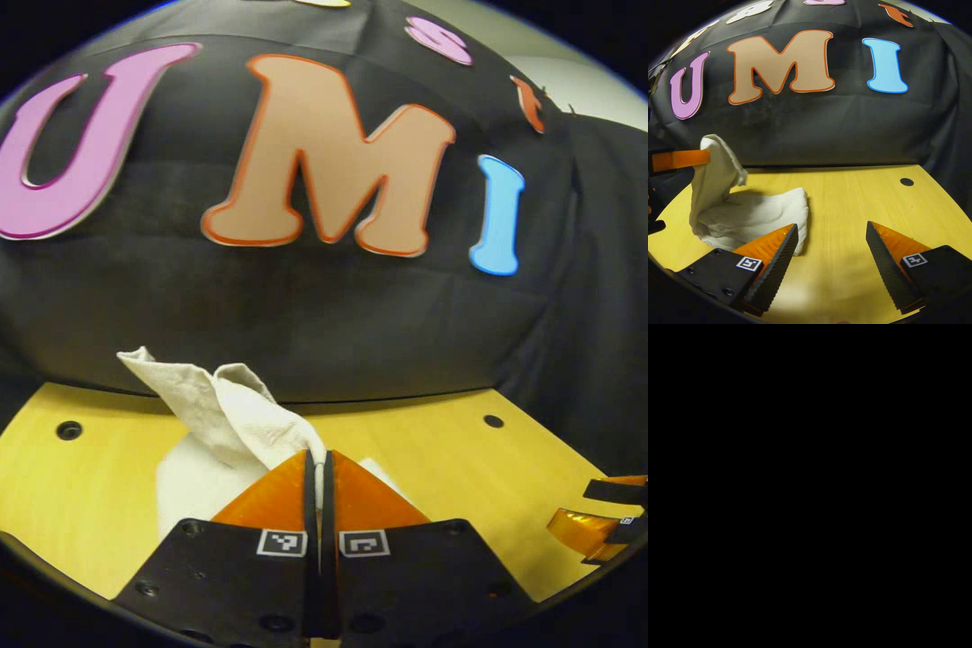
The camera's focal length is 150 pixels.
The nearer to the camera, of the trousers @ (739, 216) and point (746, 142), is the trousers @ (739, 216).
From the viewpoint of this photo, the table @ (856, 211) is 38.9 cm away.
From point (834, 87) to the table @ (856, 211) it is 47.3 cm.
The estimated distance from point (746, 142) to the trousers @ (739, 216) is 35.6 cm.
The real-world distance between point (881, 184) and point (858, 85) is approximately 42.4 cm.
